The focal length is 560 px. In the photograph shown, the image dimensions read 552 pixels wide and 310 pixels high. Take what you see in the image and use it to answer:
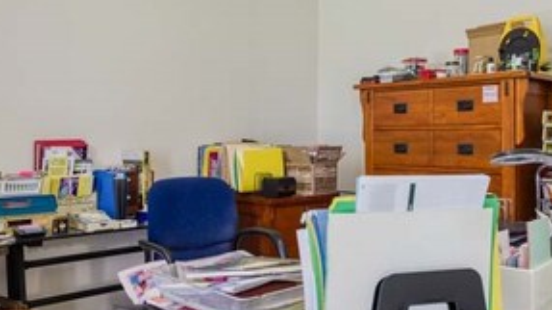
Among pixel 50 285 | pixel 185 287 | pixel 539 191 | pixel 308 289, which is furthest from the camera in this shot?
pixel 50 285

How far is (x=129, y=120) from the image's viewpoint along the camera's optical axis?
3498 mm

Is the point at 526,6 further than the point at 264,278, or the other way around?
the point at 526,6

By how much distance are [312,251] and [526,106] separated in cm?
227

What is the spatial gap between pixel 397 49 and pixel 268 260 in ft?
8.61

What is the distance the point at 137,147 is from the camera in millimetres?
3523

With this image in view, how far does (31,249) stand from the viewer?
3.14m

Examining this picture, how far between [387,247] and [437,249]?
0.11 metres

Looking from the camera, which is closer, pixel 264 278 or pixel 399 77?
pixel 264 278

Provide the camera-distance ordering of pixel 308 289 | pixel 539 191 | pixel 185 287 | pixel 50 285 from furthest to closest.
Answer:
pixel 50 285
pixel 539 191
pixel 185 287
pixel 308 289

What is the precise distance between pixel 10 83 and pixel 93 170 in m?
0.61

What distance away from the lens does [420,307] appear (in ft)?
3.64

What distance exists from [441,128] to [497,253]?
6.96ft

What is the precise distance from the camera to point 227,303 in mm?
1373

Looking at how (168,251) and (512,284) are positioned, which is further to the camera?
(168,251)

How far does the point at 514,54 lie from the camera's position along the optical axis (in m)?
3.03

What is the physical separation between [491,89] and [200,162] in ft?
6.22

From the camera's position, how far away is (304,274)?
1.11 meters

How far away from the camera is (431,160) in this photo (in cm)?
330

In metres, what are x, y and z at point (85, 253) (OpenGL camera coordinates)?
(-1.00, -0.52, -3.16)

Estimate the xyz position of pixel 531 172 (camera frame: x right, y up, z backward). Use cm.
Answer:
(143, -9, -303)

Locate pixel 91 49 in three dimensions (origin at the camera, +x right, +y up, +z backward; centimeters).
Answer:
(-105, 62, -333)

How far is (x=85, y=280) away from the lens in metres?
3.36
